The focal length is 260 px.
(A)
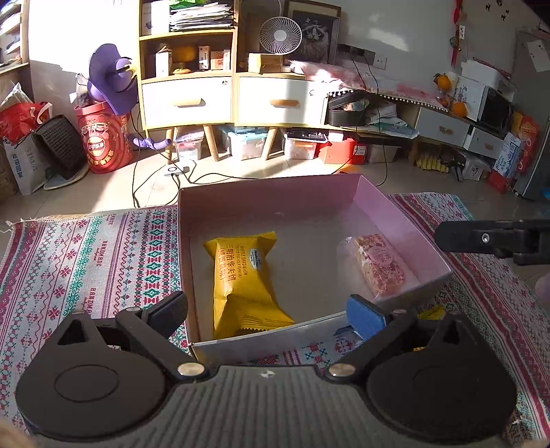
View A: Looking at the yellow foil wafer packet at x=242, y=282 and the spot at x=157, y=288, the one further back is the spot at x=157, y=288.
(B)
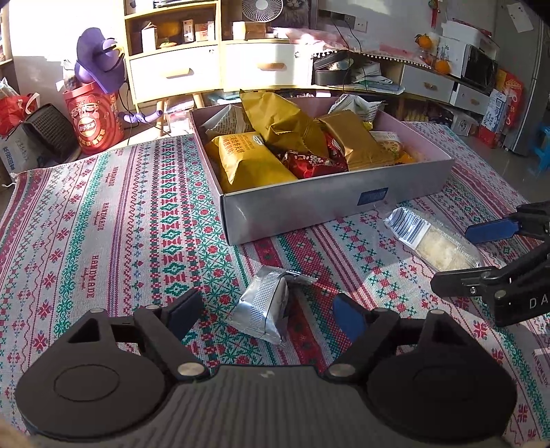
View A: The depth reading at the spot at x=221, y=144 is 115.5 centimeters.
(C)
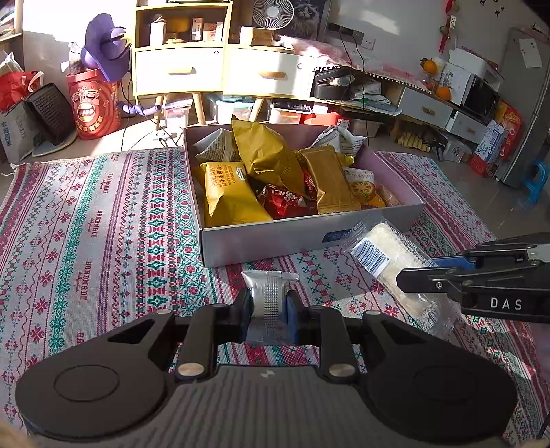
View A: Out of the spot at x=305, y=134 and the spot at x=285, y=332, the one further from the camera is the spot at x=305, y=134.
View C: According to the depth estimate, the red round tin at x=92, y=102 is 83.1 centimeters from the camera.
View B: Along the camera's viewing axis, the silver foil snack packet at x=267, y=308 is 13.6 centimeters out.
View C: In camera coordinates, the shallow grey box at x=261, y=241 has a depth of 20.9 centimeters.
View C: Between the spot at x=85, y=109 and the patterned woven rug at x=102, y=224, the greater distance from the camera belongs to the spot at x=85, y=109.
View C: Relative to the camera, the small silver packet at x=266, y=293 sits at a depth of 13.6 centimeters.
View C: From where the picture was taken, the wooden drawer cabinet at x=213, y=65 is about 86.0 centimeters away.
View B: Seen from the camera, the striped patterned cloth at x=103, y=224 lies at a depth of 20.0 centimeters.
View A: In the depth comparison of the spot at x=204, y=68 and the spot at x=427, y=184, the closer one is the spot at x=204, y=68.
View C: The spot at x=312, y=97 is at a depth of 106.1 centimeters.
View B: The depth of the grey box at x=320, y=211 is 19.3 centimeters.
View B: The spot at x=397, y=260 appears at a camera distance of 17.7 centimeters.
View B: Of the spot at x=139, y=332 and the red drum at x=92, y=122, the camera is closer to the spot at x=139, y=332.
